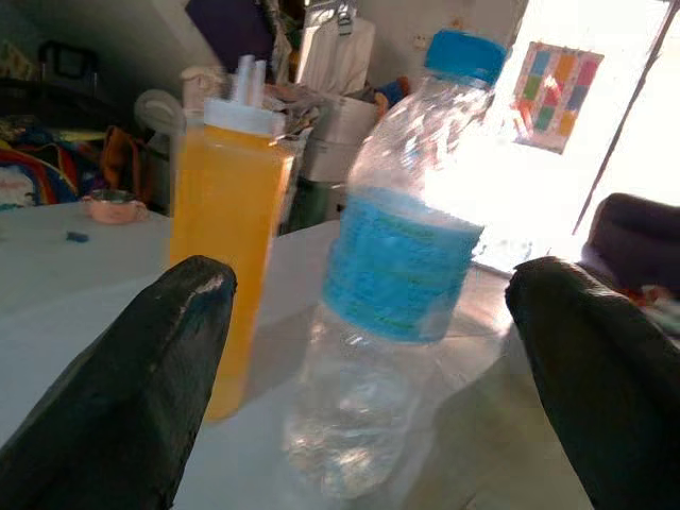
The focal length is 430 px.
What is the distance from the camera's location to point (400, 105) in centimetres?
17.9

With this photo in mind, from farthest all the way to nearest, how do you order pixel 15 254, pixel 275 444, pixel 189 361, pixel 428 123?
1. pixel 15 254
2. pixel 275 444
3. pixel 428 123
4. pixel 189 361

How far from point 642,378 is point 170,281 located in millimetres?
79

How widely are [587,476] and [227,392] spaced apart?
0.180 metres

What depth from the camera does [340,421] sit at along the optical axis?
197mm

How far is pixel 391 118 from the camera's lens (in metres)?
0.179

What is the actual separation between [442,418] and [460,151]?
0.652 ft

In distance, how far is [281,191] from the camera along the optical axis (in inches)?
7.75

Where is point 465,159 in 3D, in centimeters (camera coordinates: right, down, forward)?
(4.7, -3.3, 15.7)

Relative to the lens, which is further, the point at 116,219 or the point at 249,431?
the point at 116,219

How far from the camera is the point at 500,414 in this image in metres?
0.305

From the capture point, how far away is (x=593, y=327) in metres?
0.070

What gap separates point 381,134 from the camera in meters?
0.179

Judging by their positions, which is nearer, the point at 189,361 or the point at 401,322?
the point at 189,361

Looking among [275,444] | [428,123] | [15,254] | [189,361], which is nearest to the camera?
[189,361]

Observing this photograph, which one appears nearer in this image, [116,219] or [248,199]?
[248,199]

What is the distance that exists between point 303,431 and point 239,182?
0.144 meters

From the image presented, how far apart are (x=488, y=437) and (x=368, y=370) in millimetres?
146

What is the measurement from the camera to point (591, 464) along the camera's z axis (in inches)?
2.80

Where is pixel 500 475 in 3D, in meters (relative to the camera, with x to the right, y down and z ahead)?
(0.094, 0.130, 0.244)

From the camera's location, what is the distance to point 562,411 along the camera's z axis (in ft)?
0.257

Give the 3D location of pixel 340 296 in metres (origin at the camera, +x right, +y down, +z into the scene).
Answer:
(0.001, 0.020, 0.184)

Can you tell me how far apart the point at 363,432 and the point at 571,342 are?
0.137 meters
